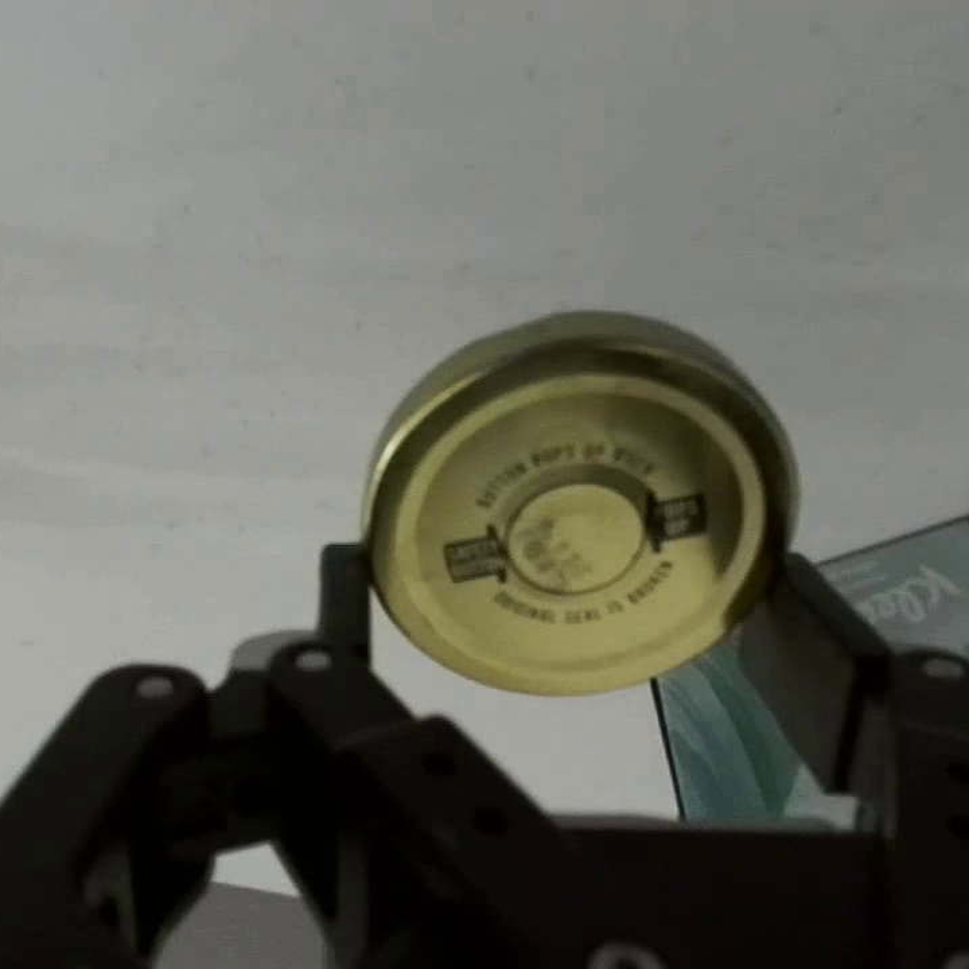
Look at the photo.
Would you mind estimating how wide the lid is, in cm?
About 6.7 centimeters across.
